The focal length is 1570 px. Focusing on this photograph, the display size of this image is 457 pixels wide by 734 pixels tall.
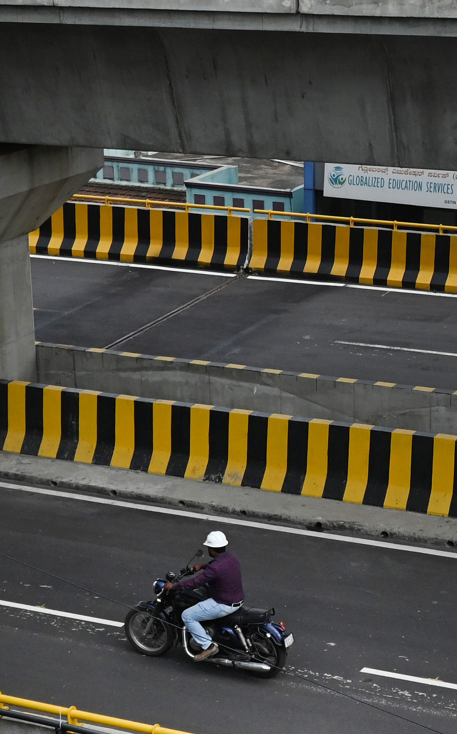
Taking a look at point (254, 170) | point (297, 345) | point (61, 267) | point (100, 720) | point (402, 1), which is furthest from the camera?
point (254, 170)

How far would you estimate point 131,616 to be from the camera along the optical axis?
15.9 metres

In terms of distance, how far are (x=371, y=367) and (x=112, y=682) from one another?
12.1 metres

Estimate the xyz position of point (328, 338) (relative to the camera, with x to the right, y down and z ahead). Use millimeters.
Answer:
(1788, -505, 28222)

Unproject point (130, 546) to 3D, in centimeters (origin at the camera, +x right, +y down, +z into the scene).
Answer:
(-118, 216, 1873)

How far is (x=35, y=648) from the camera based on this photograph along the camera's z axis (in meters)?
16.1

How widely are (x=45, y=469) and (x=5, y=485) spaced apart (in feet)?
1.90

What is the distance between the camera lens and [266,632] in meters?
15.2

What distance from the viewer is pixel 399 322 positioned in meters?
29.1

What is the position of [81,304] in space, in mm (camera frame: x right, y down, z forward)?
(-2864, -1204, 30624)

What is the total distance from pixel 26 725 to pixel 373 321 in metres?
16.8

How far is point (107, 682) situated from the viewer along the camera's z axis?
15.3 metres

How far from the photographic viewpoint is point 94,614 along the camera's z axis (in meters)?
16.9

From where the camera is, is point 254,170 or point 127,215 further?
point 254,170

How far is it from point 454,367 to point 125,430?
24.0ft

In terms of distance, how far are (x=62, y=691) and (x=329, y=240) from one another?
60.9ft

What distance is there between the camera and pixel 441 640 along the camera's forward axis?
53.3ft

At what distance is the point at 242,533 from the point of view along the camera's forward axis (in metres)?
19.2

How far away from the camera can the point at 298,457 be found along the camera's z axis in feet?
66.3

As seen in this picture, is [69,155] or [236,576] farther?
[69,155]

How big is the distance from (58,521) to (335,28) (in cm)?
701

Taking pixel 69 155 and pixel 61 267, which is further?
pixel 61 267

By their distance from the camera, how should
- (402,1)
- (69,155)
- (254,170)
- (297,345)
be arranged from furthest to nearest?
(254,170) > (297,345) > (69,155) > (402,1)
